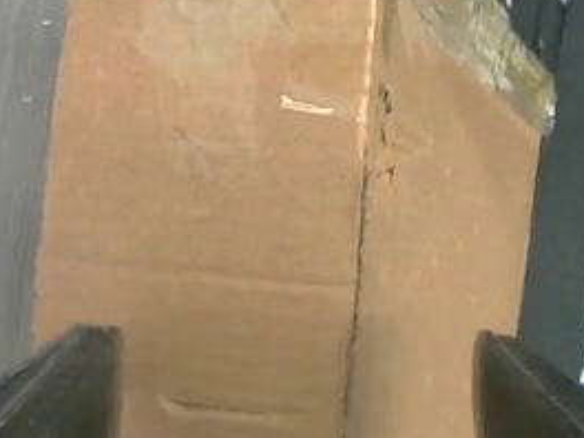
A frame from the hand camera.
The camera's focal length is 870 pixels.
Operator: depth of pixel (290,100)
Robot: 147 mm.
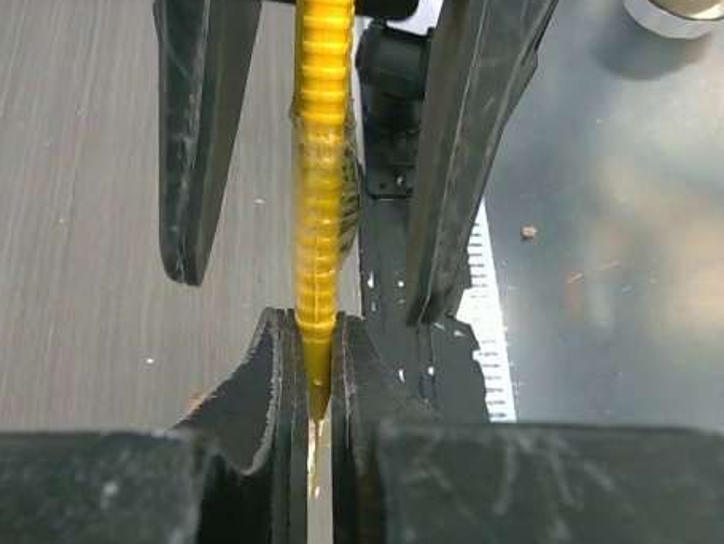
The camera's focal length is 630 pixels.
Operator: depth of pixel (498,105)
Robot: 95 mm.
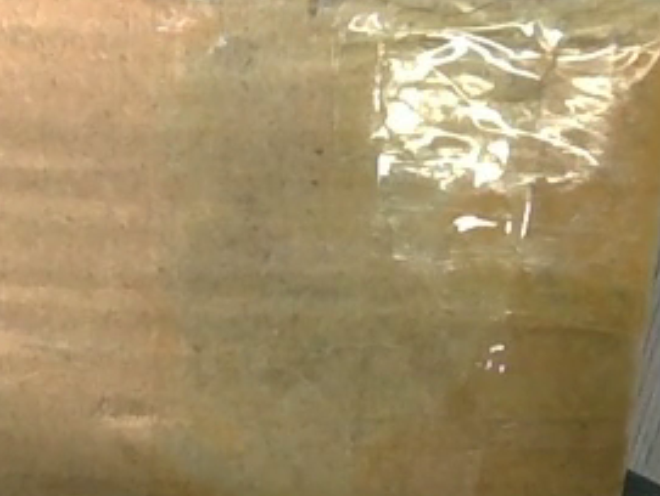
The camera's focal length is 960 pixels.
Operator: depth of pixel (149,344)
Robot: 76 mm.
